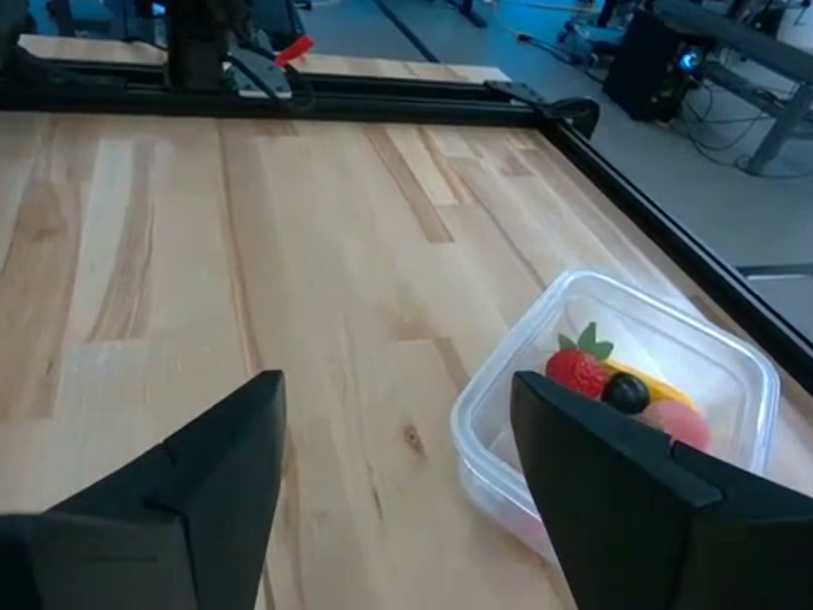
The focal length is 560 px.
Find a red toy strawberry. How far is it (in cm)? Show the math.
Pixel: (574, 367)
Endpoints: (560, 346), (605, 368)
Apparent size = sqrt((605 - 560)^2 + (368 - 346)^2) = 50 px
Actual size: about 2.6 cm
Distance = focal length * actual size / apparent size = 560 * 2.6 / 50 = 29.1 cm
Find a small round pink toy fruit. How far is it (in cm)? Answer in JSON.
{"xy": [668, 415], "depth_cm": 28.7}
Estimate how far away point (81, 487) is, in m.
0.240
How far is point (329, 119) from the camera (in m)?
0.554
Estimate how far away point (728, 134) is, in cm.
308.3
